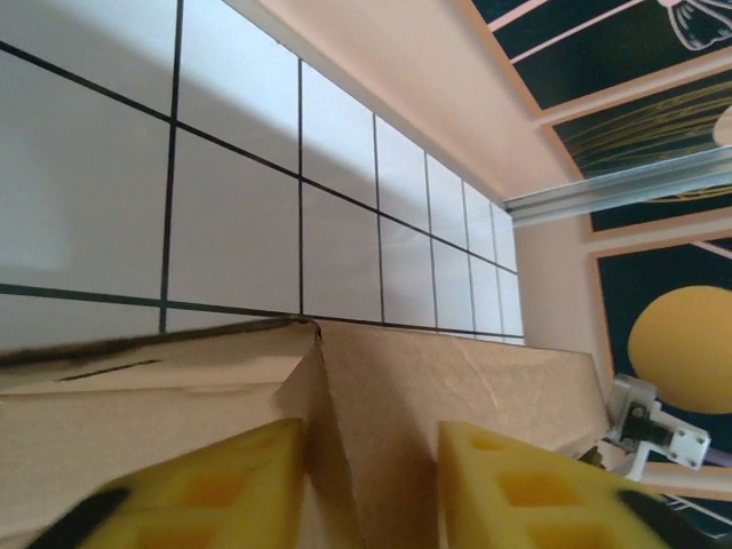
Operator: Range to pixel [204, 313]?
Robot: Around 24.5 cm
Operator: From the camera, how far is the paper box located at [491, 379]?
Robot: Around 13.7 cm
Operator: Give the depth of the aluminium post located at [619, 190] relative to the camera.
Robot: Around 69.9 cm
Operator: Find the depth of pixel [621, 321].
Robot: Around 68.9 cm
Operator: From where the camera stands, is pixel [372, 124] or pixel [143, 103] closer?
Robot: Pixel [143, 103]
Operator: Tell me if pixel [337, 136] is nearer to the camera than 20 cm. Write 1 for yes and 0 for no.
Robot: 0
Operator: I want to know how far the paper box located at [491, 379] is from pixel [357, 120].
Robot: Around 31.5 cm
